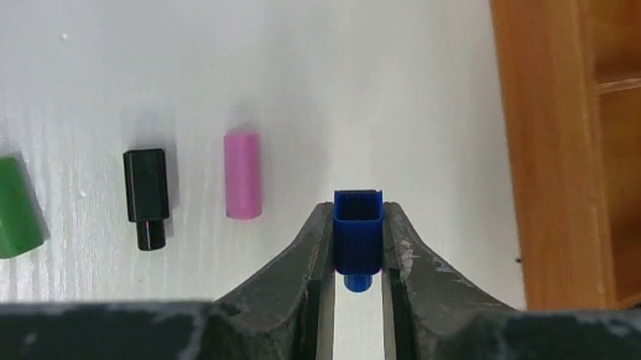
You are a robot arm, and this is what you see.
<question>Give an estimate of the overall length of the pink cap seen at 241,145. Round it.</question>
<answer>3 centimeters.</answer>
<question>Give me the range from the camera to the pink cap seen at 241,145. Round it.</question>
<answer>17 centimeters.</answer>
